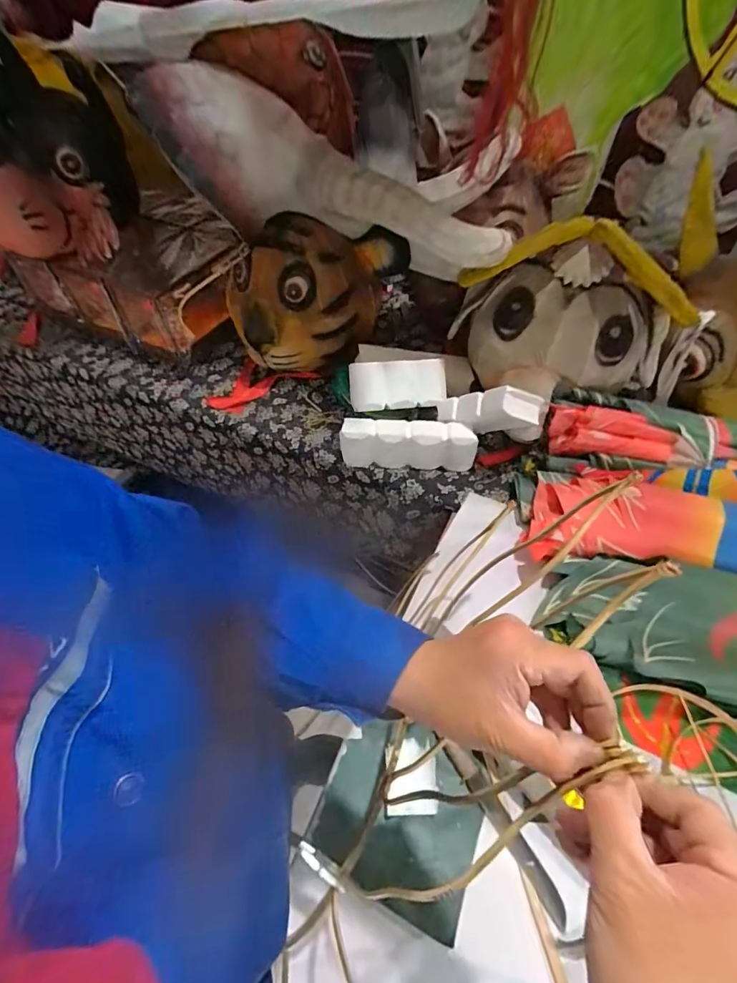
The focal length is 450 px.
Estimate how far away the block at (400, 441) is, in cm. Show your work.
Edge pixels: (339, 440), (478, 446)
Real size ≈ 28.9 cm
Size in pixels = √((478 − 339)² + (446 − 440)²) = 139 px
Distance from the camera = focal length × real size / size in pixels = 450 × 28.9 / 139 = 93.6 cm
